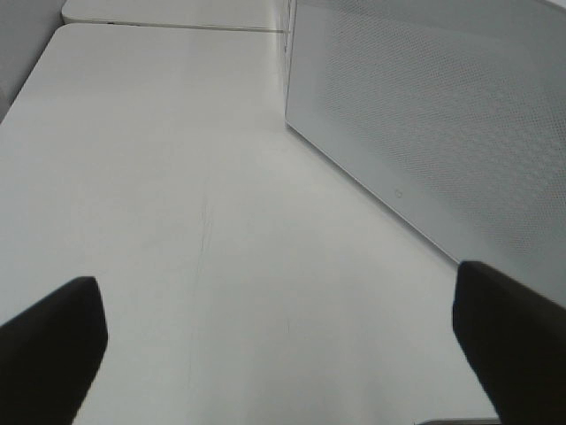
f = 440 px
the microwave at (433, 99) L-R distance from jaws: 0.125m right
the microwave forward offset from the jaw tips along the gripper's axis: 0.249m
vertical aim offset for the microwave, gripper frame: 0.018m up
